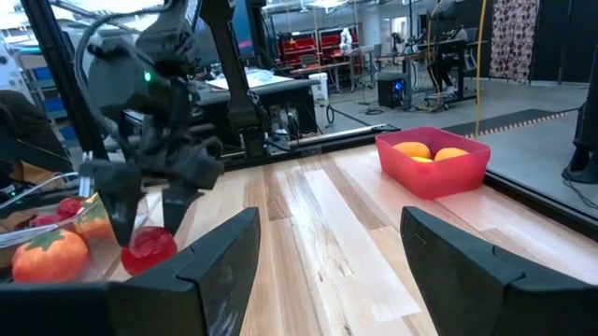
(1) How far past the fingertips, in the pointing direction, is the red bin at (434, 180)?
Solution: Approximately 33.8 cm
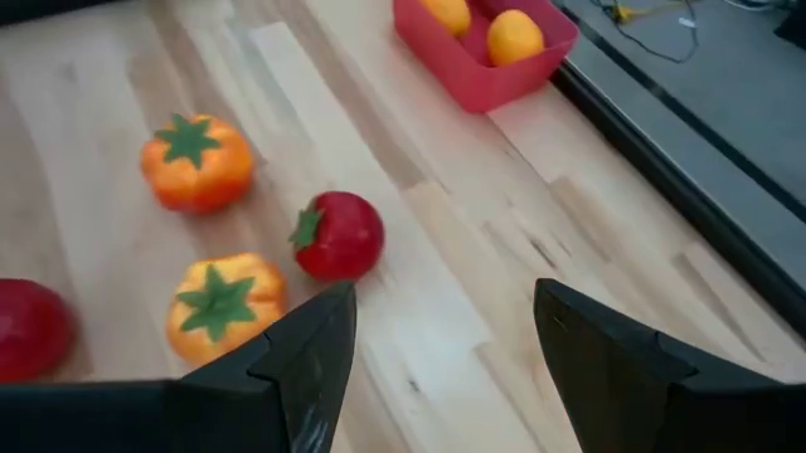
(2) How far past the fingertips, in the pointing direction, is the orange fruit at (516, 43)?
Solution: Approximately 35.8 cm
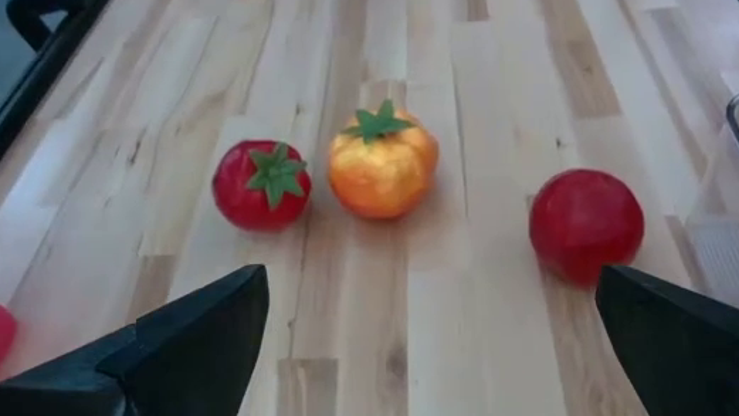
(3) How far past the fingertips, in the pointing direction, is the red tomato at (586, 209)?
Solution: Approximately 14.6 cm
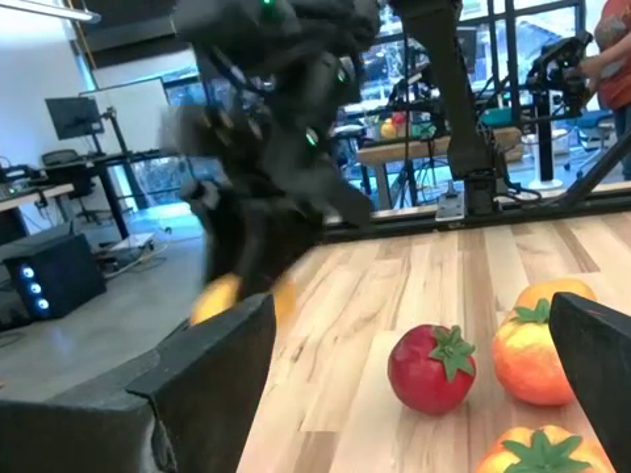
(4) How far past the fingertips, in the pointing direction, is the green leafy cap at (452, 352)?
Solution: Approximately 17.7 cm
